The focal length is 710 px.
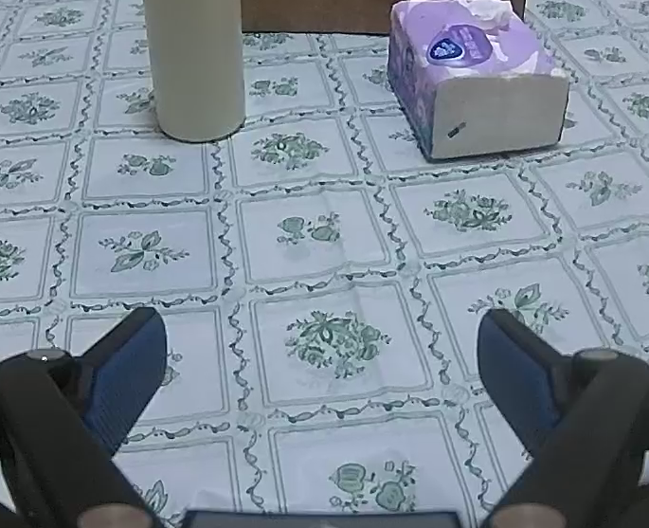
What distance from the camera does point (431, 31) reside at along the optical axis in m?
0.48

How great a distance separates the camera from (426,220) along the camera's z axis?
43.2 cm

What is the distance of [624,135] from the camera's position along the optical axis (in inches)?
19.42

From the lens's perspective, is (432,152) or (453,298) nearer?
(453,298)

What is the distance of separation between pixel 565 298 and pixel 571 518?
0.34 m

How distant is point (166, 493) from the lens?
1.000ft

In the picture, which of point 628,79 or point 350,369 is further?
point 628,79

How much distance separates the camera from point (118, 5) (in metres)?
0.66

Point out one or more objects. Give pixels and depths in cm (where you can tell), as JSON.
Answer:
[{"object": "brown cardboard box", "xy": [382, 0]}, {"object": "tall cream flask", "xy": [191, 5], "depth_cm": 42.8}, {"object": "floral cloth", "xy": [248, 213], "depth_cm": 44.0}, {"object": "purple tissue pack", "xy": [476, 76], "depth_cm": 43.8}]

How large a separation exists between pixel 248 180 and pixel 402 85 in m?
0.14

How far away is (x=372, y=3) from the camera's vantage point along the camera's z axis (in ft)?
1.92

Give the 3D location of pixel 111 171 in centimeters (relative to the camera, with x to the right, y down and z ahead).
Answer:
(-14.6, -6.1, 46.7)

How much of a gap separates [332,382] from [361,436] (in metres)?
0.03

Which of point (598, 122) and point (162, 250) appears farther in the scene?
point (598, 122)

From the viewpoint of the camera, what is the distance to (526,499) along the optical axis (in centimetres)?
6.9

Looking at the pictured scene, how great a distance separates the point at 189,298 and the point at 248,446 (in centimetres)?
10.2

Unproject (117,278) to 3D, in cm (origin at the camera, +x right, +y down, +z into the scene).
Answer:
(-11.8, 1.0, 39.7)

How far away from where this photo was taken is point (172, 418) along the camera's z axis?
1.095 ft
